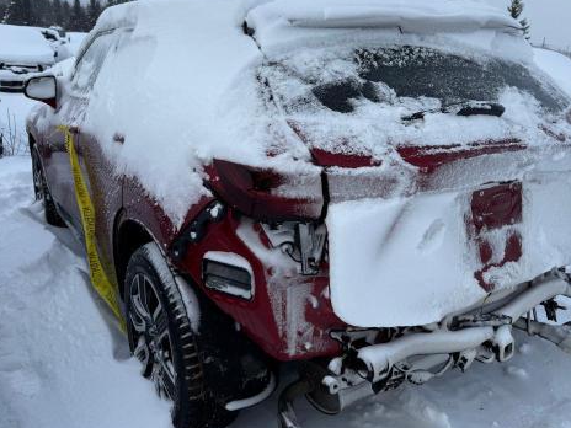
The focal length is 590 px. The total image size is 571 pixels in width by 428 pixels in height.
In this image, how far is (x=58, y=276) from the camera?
4.03 m

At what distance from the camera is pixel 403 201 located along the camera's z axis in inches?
74.5

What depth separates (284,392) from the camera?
2.34 meters

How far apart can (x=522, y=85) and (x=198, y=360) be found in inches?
72.2

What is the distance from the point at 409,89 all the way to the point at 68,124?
233 cm

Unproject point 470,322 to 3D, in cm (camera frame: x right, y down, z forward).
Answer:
(69, 40, 216)

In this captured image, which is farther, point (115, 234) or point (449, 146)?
point (115, 234)

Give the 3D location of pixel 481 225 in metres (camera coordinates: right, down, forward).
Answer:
(0.71, 0.04, 2.10)

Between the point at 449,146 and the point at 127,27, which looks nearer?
the point at 449,146

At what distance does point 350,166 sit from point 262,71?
21.9 inches

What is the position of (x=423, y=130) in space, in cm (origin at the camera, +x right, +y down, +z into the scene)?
(48, -29, 201)

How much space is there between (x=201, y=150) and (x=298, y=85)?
0.42m

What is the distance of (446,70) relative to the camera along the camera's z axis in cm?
237

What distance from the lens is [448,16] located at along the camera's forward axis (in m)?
2.42

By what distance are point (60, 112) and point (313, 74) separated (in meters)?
2.48

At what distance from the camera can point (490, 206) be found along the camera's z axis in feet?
6.89

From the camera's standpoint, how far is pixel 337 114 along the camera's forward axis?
2028mm

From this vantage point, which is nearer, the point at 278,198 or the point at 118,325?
the point at 278,198

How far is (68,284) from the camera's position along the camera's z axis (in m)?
3.89

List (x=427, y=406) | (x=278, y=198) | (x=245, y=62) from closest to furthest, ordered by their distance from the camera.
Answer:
(x=278, y=198) < (x=245, y=62) < (x=427, y=406)

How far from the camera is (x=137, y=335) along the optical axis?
283cm

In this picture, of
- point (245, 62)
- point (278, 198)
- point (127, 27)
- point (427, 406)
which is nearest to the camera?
point (278, 198)

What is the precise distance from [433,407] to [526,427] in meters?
0.40
